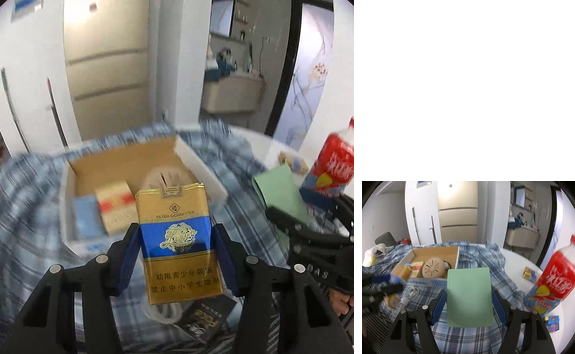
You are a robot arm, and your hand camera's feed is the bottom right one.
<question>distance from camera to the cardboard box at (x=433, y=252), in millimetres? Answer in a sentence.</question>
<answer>From where the picture was taken, the cardboard box at (x=433, y=252) is about 341 mm away.</answer>
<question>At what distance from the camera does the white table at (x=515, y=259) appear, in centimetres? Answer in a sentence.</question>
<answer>From the viewpoint of this photo, the white table at (x=515, y=259) is 34.3 cm away.</answer>
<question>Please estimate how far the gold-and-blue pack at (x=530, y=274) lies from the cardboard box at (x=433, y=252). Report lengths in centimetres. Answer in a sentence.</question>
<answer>From the gold-and-blue pack at (x=530, y=274) to the cardboard box at (x=433, y=252) it is 40.3 cm.</answer>
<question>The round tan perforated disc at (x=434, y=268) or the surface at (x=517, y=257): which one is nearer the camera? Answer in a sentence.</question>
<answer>Of the round tan perforated disc at (x=434, y=268) and the surface at (x=517, y=257), nearest the camera position is the round tan perforated disc at (x=434, y=268).</answer>
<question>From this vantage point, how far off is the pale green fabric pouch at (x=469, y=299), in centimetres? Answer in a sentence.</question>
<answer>From the lens, the pale green fabric pouch at (x=469, y=299) is about 11.3 cm away.</answer>
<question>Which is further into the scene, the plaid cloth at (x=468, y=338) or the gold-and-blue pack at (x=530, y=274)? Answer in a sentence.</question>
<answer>Of the plaid cloth at (x=468, y=338) and the gold-and-blue pack at (x=530, y=274), the more distant from the viewpoint is the gold-and-blue pack.</answer>
